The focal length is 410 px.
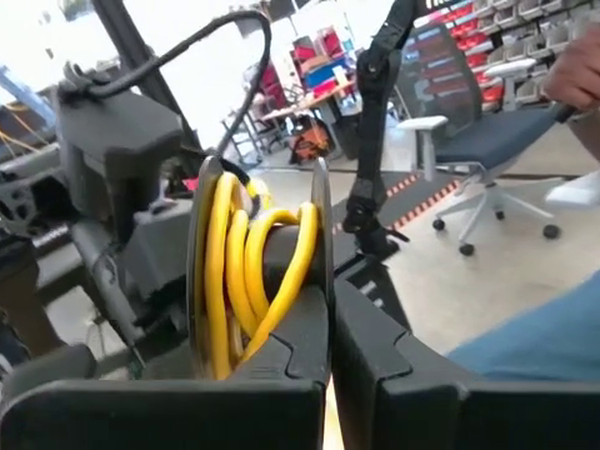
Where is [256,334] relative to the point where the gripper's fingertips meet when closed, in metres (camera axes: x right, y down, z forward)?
(-0.019, 0.009, -0.003)

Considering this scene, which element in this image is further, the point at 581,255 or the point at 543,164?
the point at 543,164

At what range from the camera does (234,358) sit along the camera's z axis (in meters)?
0.114

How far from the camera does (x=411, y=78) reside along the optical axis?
6.962ft

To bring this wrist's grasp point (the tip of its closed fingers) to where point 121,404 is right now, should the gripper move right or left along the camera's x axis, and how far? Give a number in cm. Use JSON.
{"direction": "left", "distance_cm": 2.3}

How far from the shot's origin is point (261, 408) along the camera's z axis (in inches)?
1.36

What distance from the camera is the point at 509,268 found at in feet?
5.841

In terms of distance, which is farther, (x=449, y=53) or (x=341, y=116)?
(x=341, y=116)

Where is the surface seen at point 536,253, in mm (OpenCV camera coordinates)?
(1043, 124, 1793)

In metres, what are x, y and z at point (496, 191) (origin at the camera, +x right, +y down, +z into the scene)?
(1.010, -0.170, 2.093)

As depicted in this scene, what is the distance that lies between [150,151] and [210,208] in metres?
0.124

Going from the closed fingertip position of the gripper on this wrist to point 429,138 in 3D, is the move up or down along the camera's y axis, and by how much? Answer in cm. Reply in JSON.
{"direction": "up", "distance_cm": 42.1}

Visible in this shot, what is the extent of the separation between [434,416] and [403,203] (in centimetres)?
287.8

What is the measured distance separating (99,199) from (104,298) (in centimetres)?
6.2

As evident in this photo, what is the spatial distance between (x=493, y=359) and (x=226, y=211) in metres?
0.621

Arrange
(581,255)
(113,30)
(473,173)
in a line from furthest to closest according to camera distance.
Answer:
(473,173) → (581,255) → (113,30)

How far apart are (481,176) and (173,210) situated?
1.870m

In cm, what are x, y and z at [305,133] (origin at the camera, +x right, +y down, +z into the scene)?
(6.9, -118.7, 525.4)

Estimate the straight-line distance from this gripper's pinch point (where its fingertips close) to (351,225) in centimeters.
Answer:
70.8

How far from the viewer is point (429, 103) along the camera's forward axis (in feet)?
7.017

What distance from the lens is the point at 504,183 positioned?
2.481 meters

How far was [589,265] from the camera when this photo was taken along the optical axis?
5.196 ft

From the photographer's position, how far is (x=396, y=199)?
296.0 cm

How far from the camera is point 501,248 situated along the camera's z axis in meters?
1.933

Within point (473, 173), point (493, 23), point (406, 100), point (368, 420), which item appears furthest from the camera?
point (493, 23)

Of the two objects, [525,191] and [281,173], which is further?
[281,173]

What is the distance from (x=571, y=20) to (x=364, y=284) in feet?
9.656
